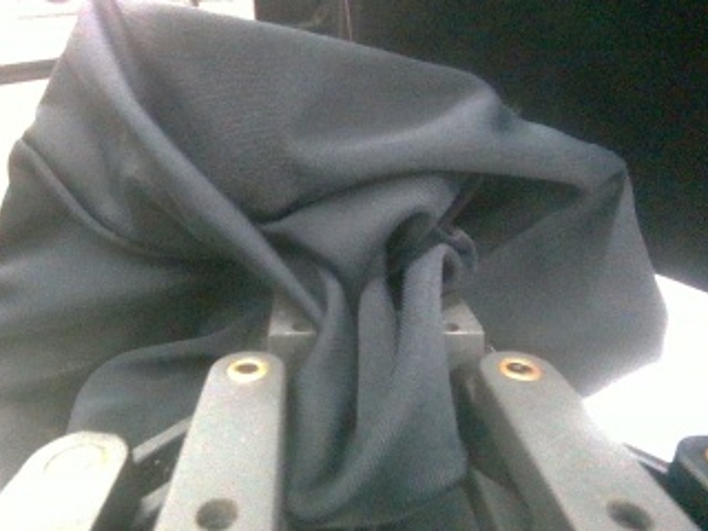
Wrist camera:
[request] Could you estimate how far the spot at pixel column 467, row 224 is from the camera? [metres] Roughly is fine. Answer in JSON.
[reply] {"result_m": 0.10}
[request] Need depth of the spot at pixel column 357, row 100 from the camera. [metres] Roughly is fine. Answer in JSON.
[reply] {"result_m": 0.09}
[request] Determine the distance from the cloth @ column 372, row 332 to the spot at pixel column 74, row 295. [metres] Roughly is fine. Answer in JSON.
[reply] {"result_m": 0.06}
